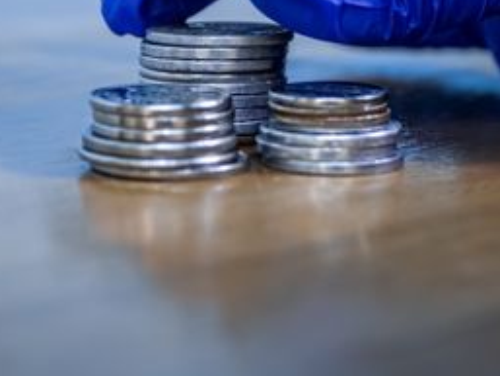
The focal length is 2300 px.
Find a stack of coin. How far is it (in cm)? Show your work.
Location: (162, 133)
Endpoints: (86, 131), (236, 137)
Size in the image = sqrt((236 - 86)**2 + (137 - 131)**2) = 150 px
True size ~ 2.3 cm
Depth = focal length * true size / size in the image = 2300 * 2.3 / 150 = 35.3 cm
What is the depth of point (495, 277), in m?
0.30
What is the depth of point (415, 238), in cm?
31.6
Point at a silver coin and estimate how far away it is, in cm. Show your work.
Location: (176, 172)
Endpoints: (94, 170), (248, 164)
Size in the image = sqrt((248 - 94)**2 + (170 - 164)**2) = 154 px
True size ~ 2.4 cm
Depth = focal length * true size / size in the image = 2300 * 2.4 / 154 = 35.8 cm
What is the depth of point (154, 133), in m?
0.35
